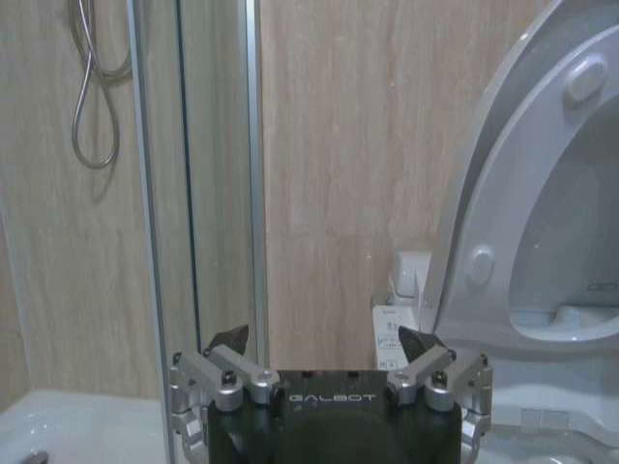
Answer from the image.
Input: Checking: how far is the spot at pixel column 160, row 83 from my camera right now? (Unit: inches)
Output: The spot at pixel column 160, row 83 sits about 20.3 in away.
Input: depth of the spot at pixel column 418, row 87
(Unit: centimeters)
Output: 87.6 cm from the camera.
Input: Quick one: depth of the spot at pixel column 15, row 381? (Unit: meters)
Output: Depth: 1.061 m.
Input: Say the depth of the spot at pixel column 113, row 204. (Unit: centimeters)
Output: Depth: 97.9 cm.
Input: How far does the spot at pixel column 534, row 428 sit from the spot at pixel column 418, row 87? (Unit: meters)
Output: 0.663 m
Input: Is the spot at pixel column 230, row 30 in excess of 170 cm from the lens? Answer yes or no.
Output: No
